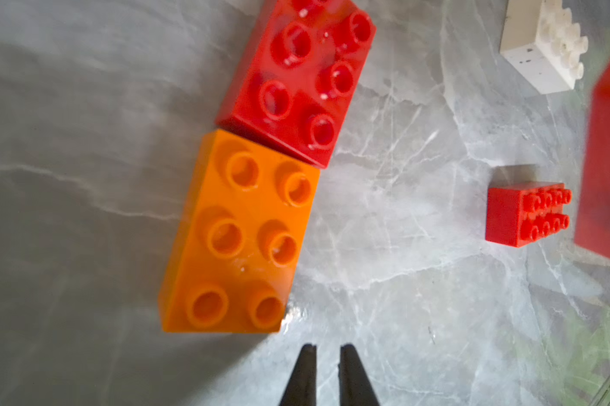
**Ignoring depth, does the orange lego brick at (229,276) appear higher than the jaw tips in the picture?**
Yes.

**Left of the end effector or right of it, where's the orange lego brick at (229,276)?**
Left.

